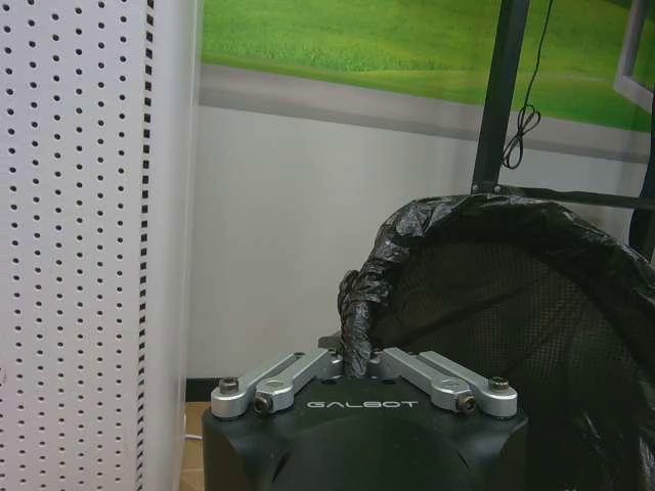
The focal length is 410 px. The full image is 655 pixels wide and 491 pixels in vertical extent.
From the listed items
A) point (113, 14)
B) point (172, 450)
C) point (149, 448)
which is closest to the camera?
point (113, 14)

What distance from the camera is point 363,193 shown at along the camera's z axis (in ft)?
3.199

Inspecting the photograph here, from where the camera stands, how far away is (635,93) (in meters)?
1.093

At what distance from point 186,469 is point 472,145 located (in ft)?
3.167

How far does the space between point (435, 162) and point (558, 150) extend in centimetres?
36.3

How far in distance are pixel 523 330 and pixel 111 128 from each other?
37.7 centimetres

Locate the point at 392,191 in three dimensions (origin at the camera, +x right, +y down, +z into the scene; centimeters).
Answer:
(15.6, -14.7, 99.0)

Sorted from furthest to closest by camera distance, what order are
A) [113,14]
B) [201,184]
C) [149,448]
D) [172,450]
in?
[201,184] > [172,450] > [149,448] > [113,14]

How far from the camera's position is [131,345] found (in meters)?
0.397

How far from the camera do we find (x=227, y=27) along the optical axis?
2.734 feet

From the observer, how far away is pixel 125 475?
0.421 m

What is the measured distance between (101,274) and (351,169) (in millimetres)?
673

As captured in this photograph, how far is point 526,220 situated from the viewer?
0.875 feet

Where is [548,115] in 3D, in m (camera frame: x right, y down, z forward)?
(0.574, -0.358, 1.046)

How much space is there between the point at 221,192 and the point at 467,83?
0.647m

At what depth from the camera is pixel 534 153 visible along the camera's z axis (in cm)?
106.0

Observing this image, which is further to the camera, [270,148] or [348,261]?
[348,261]

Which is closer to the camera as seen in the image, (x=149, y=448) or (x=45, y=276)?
(x=45, y=276)

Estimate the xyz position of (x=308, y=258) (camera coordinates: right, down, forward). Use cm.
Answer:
(-4.9, 1.6, 97.6)

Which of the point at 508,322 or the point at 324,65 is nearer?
the point at 508,322

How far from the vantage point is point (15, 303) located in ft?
1.195

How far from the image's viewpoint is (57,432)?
0.396 meters

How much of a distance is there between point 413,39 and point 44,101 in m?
0.820
